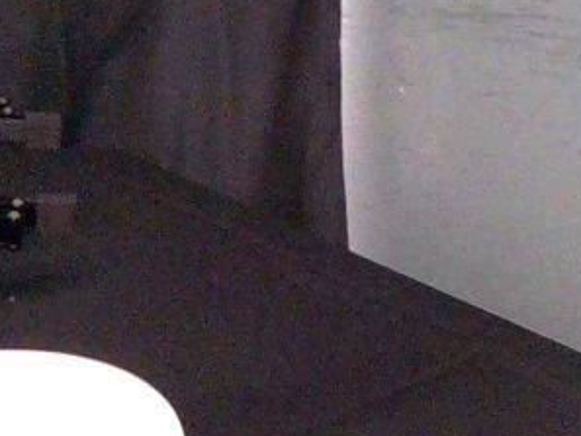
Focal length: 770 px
Could you check which is nearer to the camera, point 59,43 or point 572,352?
A) point 572,352
B) point 59,43
=> A
distance camera point 257,85
A) 935 mm
B) 2001 mm
=> A
Could you estimate how far point 529,85 is from the camera?
A) 773 mm
B) 549 mm
=> A
